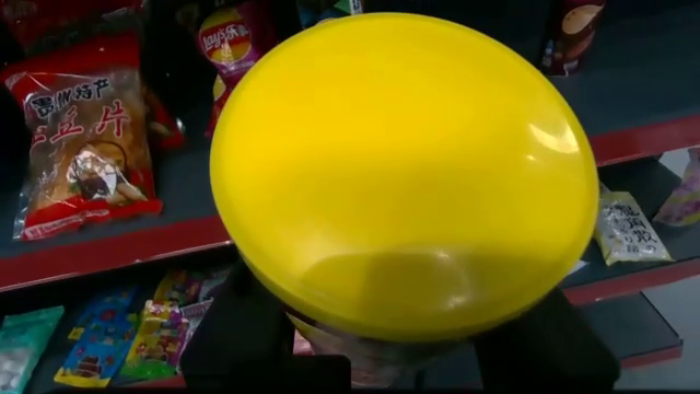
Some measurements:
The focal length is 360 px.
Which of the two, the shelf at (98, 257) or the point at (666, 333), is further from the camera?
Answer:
The point at (666, 333)
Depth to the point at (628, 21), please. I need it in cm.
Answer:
64.5 centimeters
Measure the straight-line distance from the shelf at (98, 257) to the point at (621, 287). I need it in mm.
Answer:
946 millimeters
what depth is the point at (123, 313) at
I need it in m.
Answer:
0.815 meters
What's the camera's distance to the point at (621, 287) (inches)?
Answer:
29.7 inches
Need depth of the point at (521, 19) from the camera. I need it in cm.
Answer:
63.1 centimeters
